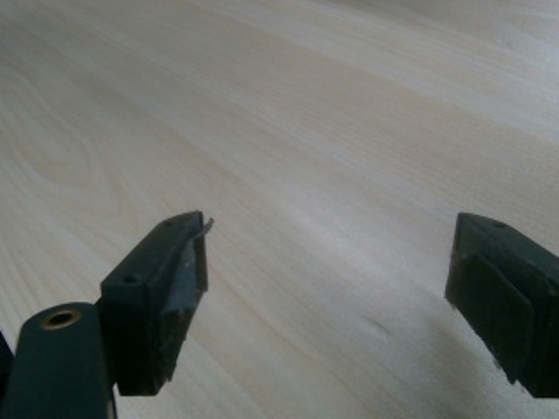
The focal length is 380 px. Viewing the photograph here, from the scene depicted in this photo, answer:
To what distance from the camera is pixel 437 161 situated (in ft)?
0.493

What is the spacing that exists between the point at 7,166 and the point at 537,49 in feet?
0.913

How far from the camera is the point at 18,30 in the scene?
304 mm

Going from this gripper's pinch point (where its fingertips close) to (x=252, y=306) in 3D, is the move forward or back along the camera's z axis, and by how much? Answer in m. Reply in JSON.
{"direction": "forward", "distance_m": 0.026}

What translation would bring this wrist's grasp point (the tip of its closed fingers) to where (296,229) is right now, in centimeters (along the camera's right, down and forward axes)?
(-0.6, 0.1, 3.8)

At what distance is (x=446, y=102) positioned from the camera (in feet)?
0.540

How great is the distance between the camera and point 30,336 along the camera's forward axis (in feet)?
0.202

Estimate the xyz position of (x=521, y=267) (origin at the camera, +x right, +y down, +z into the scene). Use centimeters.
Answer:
(4.5, 1.1, 6.9)

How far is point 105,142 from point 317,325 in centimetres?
15.2

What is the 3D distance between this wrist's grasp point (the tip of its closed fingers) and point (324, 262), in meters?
0.031

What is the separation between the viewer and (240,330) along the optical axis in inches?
5.30

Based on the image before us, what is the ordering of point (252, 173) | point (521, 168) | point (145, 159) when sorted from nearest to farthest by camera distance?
point (521, 168) < point (252, 173) < point (145, 159)

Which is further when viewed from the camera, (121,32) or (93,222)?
(121,32)

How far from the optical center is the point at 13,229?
18.9cm

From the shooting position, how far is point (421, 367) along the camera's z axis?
0.375ft

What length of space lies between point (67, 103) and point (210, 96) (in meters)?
0.097

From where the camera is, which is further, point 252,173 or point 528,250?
point 252,173

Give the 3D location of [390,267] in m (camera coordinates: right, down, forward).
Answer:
(0.039, 0.021, 0.133)

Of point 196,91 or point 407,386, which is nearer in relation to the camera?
point 407,386

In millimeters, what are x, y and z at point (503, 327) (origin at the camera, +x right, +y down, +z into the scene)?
(45, 24, 74)

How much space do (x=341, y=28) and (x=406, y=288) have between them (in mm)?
151

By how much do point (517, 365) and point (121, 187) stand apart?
0.173 meters

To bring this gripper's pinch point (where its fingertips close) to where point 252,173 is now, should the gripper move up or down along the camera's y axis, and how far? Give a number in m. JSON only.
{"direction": "up", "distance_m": 0.022}

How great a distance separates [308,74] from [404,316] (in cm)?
13.0

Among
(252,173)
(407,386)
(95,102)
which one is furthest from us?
(95,102)

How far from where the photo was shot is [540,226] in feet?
0.416

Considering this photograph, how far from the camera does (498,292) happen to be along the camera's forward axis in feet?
0.246
